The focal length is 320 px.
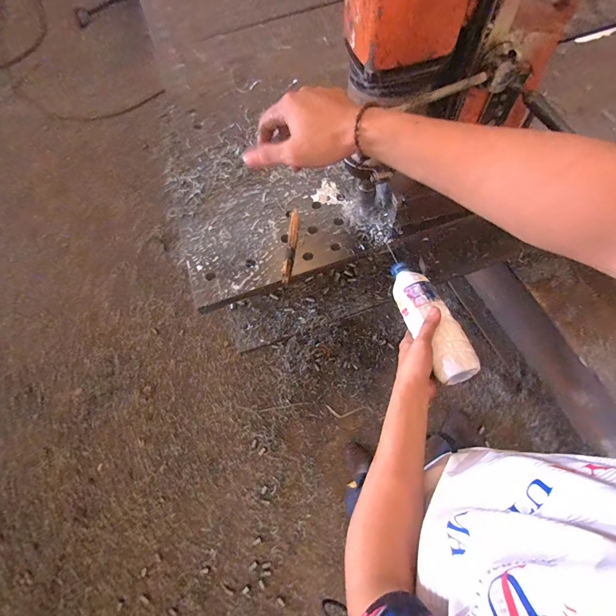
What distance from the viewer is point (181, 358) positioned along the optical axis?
142.6 cm

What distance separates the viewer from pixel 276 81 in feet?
3.129

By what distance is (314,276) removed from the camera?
1.119m

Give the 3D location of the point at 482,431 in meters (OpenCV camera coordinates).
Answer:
(0.691, 0.489, 1.274)

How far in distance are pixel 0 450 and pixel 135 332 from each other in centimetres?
66.9

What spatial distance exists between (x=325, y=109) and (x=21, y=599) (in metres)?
1.721

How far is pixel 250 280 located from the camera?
73.8cm

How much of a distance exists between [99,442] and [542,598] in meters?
1.510

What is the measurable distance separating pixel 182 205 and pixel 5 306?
55.09 inches

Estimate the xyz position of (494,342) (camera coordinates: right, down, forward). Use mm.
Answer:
(793, 145, 1369)

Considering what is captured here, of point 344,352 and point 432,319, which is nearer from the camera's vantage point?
point 432,319

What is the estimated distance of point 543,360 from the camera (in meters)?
1.260

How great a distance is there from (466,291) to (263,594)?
1.391 metres

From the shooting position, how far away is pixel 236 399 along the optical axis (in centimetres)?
135.5

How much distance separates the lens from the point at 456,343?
47.5 centimetres

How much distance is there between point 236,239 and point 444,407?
108.7 cm

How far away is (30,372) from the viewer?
1.440 m

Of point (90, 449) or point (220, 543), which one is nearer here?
point (220, 543)

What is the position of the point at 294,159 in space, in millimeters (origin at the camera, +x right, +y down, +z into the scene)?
(-14, -153, 330)

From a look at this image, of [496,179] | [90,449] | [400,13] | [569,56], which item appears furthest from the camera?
[90,449]

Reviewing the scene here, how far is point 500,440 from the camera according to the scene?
1253 millimetres

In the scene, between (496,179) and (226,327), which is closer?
(496,179)

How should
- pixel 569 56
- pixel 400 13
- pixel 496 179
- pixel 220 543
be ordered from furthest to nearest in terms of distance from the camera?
pixel 220 543, pixel 569 56, pixel 400 13, pixel 496 179
